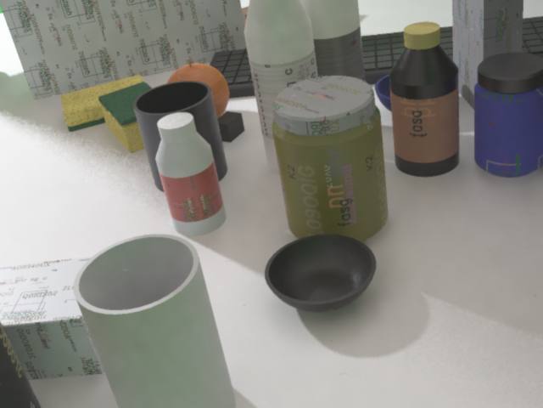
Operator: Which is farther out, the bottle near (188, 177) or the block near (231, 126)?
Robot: The block
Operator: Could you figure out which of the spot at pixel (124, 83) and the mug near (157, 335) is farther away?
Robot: The spot at pixel (124, 83)
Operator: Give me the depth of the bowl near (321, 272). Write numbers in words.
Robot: Fifty-four centimetres
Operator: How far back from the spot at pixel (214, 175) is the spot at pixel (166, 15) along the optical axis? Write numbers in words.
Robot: Thirty-two centimetres
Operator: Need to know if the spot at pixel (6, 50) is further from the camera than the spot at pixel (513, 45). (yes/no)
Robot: Yes
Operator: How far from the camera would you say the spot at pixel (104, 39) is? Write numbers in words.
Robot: Ninety-three centimetres
